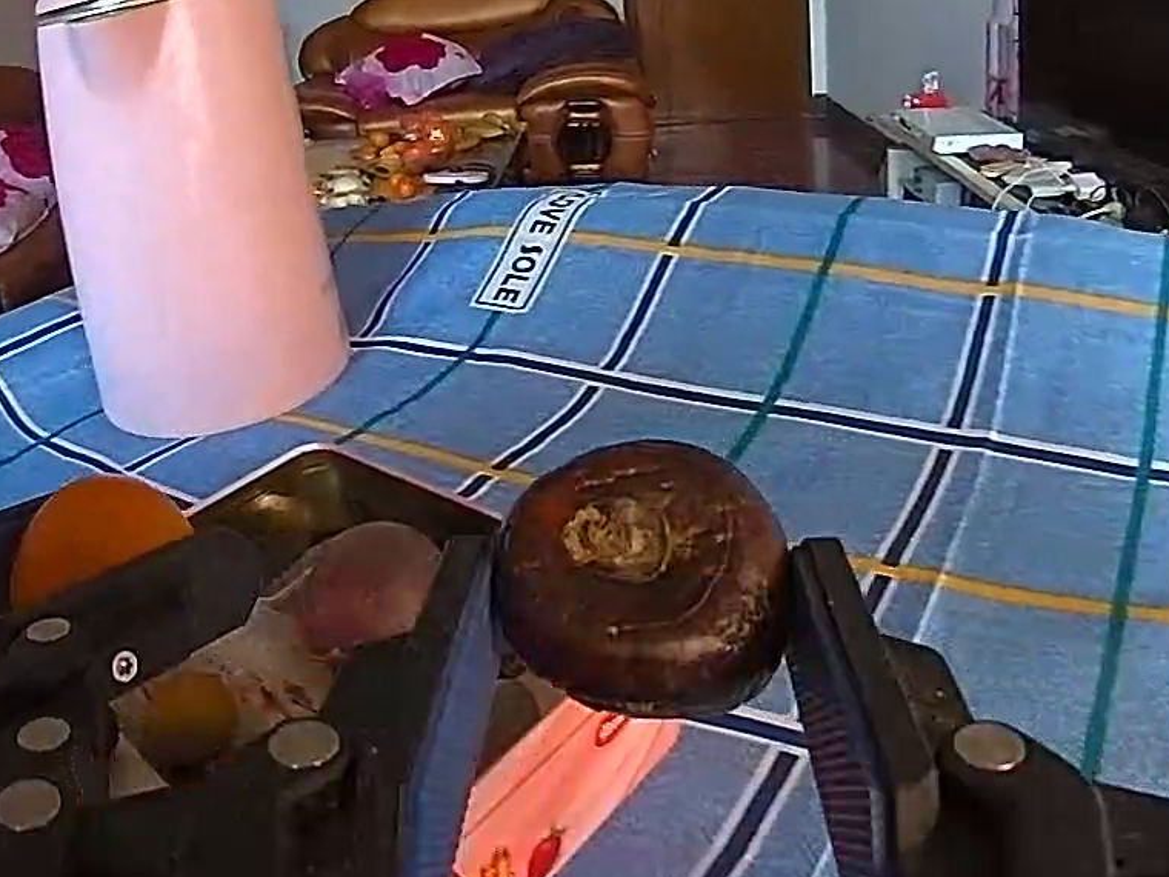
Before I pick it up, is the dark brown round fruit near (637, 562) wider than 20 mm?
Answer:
Yep.
